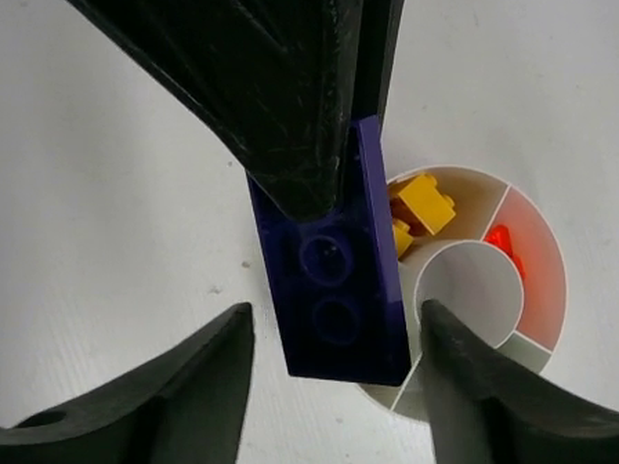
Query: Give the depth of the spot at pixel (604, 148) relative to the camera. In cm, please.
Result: 42
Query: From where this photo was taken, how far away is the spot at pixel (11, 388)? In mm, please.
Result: 359
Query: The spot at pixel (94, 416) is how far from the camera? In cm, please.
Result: 8
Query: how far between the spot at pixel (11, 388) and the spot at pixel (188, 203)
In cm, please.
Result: 16
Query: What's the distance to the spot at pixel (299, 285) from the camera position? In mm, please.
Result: 133
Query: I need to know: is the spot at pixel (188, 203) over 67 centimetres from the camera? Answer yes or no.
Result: No
